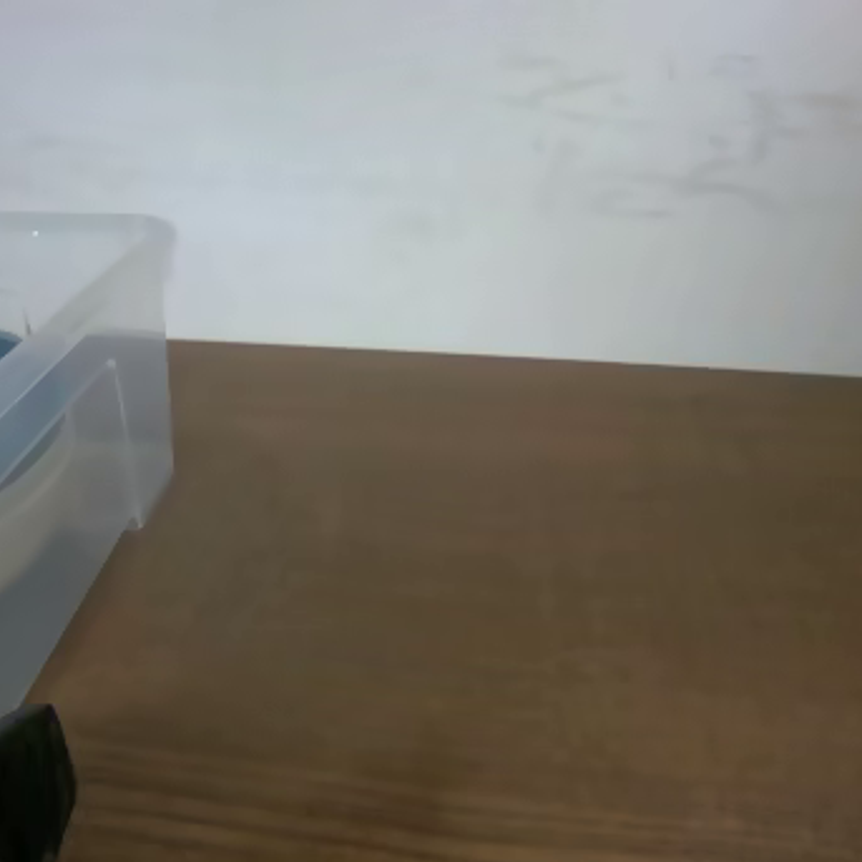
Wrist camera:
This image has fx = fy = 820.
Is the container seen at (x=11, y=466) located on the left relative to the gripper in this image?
yep
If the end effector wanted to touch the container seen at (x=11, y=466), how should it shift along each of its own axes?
left: 157 millimeters, down: 51 millimeters and forward: 181 millimeters
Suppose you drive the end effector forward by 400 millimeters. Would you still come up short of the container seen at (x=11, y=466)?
nope
